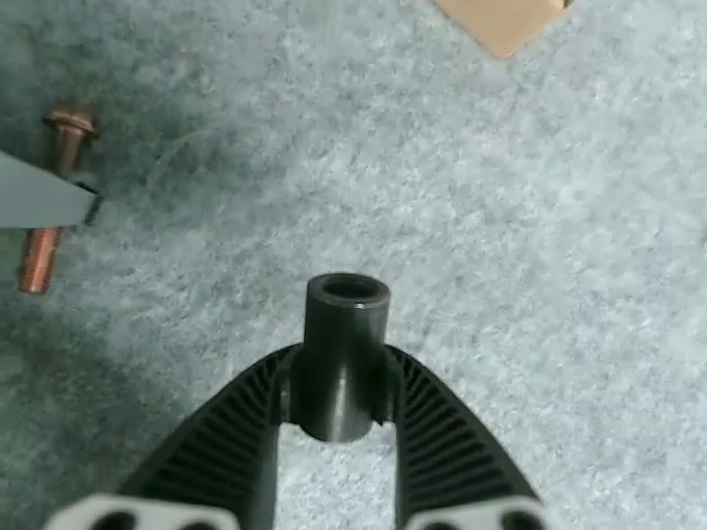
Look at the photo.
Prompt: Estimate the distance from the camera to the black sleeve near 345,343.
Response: About 10.9 cm.

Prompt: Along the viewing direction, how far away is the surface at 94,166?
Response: About 20.4 cm.

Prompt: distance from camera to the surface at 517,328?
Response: About 25.9 cm.

